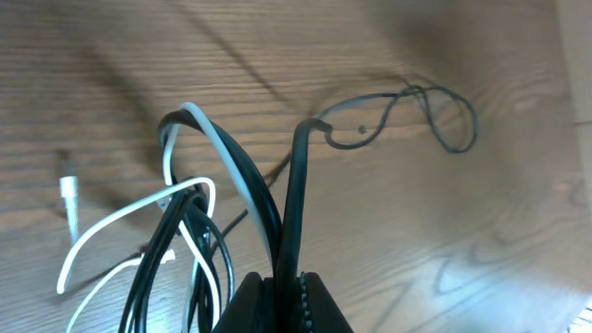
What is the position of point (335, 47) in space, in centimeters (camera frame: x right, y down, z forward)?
(4.5, -13.8, 40.3)

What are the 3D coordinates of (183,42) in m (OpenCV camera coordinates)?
(-0.101, -0.111, 0.303)

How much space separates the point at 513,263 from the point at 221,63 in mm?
583

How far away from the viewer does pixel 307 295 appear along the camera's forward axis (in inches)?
3.05

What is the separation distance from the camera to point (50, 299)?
236 mm

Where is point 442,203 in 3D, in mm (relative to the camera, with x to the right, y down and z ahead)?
(209, 54, 496)

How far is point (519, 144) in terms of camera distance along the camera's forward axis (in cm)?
63.5

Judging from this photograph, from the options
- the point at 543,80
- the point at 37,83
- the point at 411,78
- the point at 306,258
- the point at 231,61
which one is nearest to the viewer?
the point at 37,83

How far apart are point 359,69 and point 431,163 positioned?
0.570 ft

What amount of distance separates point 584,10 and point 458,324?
0.704m

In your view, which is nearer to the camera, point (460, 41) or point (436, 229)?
point (436, 229)

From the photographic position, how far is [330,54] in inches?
15.67

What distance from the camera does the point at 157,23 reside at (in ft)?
0.956

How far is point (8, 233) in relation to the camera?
0.225m

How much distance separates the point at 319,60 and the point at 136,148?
219 mm

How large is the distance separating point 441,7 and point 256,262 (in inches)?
18.39

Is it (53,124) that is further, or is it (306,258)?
(306,258)

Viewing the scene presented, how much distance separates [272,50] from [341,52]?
0.095 m

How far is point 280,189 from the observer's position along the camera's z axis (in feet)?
1.143

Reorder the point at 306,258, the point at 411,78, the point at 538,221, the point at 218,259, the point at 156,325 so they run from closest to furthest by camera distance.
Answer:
the point at 156,325 → the point at 218,259 → the point at 306,258 → the point at 411,78 → the point at 538,221

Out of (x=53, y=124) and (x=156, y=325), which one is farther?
(x=156, y=325)

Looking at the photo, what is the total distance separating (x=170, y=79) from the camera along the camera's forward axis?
29.4 centimetres

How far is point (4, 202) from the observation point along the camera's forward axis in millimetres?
225
